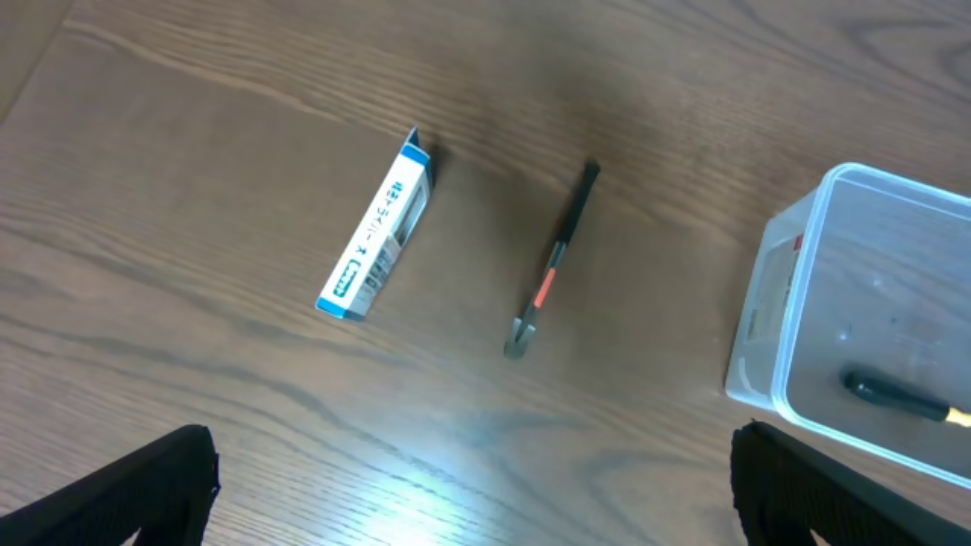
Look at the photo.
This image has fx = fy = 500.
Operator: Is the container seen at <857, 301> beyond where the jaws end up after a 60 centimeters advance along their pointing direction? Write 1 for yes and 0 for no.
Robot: 0
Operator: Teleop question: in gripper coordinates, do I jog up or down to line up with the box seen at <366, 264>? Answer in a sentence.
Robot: It's down.
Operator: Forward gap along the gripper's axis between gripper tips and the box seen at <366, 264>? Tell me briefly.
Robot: 24.0 centimeters more.
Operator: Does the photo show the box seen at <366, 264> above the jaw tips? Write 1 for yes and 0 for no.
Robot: 1.
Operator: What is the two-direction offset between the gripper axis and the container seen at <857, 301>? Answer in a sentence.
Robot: You'd move 31.4 centimeters right and 13.1 centimeters down.
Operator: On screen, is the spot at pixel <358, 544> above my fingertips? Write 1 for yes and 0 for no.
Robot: 0.
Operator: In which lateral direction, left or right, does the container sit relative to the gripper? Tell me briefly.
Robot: Hmm, right.
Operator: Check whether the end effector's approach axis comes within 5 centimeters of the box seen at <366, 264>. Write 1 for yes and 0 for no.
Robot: 0
